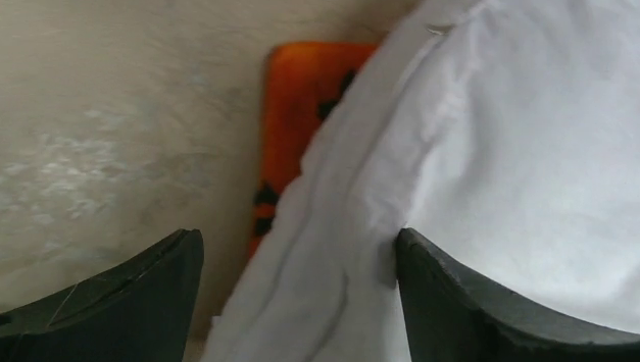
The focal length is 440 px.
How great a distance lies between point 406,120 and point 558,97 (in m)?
0.08

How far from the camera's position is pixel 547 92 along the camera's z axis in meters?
0.18

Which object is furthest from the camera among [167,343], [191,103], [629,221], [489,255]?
[191,103]

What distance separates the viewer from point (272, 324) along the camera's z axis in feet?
0.55

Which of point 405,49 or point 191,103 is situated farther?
point 191,103

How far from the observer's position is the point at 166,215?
28.1cm

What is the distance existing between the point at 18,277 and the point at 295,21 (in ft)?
0.72

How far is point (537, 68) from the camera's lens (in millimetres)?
184

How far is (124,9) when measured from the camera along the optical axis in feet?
0.71

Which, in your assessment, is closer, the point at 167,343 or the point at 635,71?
the point at 167,343

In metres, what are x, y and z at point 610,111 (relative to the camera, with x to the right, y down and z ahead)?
(0.133, -0.032, 0.198)

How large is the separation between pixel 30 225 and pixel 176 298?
173 mm

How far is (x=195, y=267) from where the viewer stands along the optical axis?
14.2 centimetres

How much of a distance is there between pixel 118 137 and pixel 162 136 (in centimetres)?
2.4

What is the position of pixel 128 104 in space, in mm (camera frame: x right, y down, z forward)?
(-106, -42, 239)

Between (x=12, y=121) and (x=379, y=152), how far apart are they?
18.7 cm

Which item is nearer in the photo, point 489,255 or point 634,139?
point 489,255

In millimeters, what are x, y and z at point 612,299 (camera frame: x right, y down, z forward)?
(130, 53, 195)

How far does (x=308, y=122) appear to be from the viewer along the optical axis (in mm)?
289

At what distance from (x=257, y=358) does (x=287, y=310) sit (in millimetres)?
23

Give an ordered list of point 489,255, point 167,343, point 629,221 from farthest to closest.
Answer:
1. point 629,221
2. point 489,255
3. point 167,343

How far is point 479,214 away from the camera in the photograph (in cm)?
16.9

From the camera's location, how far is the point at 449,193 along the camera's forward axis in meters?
0.17
